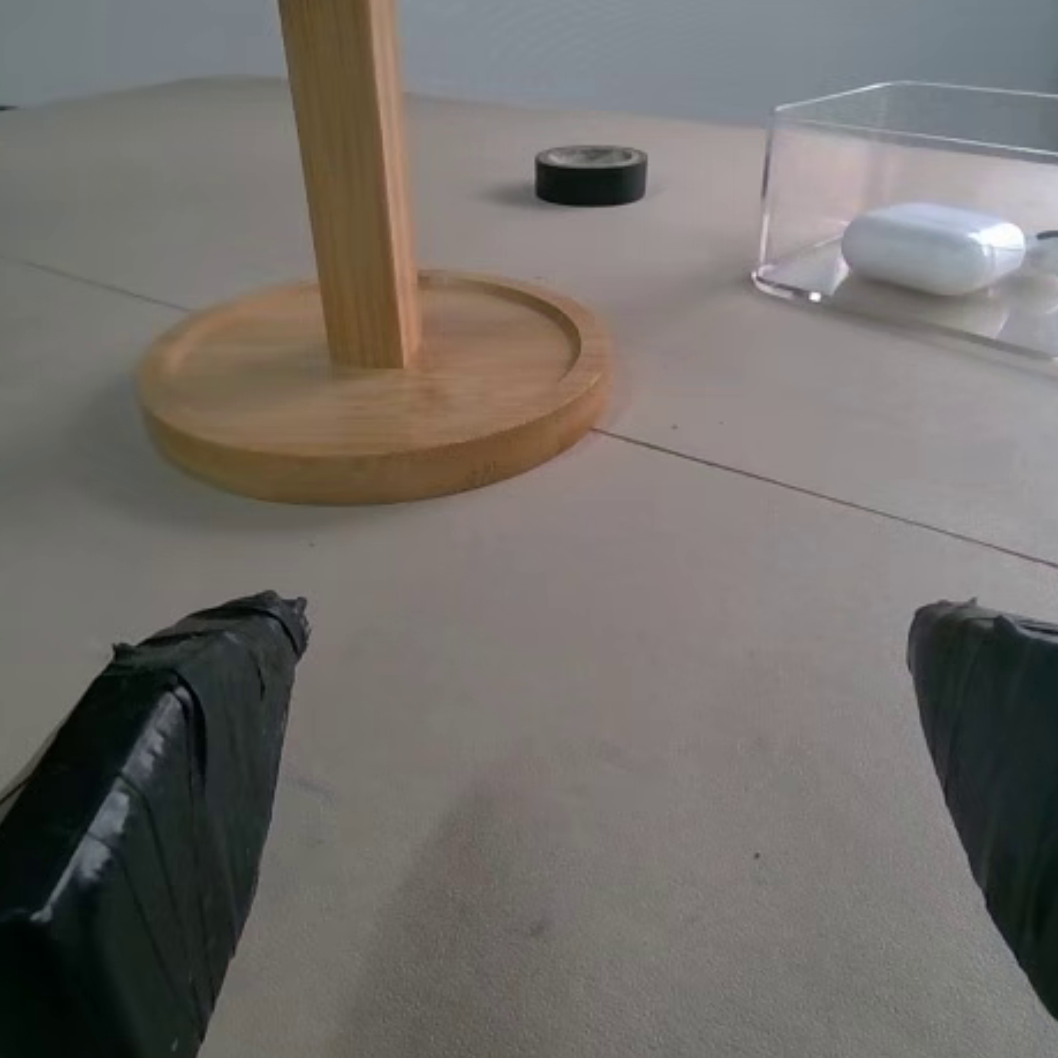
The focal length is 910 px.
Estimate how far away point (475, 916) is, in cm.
12.2
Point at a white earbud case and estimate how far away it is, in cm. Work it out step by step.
Location: (932, 243)
Edge pixels: (845, 231), (1019, 266)
Apparent size = √((1019 − 845)² + (266 − 231)²) = 177 px
Real size ≈ 6.0 cm
Depth = focal length × real size / apparent size = 910 × 6.0 / 177 = 30.8 cm
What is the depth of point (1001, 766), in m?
0.08
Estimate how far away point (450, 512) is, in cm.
20.7
